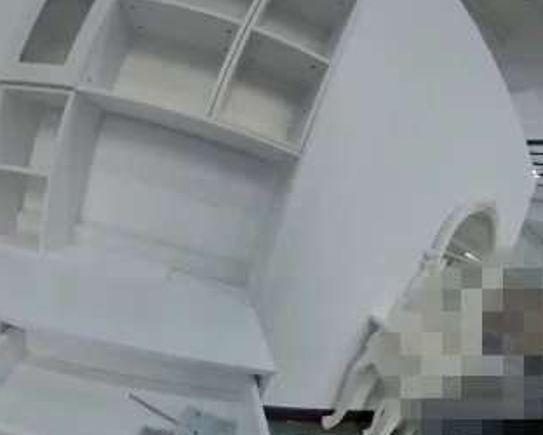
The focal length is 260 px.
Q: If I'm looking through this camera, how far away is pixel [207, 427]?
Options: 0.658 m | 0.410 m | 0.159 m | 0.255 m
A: 0.410 m
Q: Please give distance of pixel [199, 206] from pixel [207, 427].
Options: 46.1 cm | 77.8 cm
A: 77.8 cm
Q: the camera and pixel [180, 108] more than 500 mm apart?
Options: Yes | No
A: Yes
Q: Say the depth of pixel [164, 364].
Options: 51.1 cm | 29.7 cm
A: 51.1 cm
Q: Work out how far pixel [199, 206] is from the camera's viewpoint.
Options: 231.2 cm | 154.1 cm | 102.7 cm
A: 102.7 cm
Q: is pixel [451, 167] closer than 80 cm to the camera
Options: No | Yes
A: No
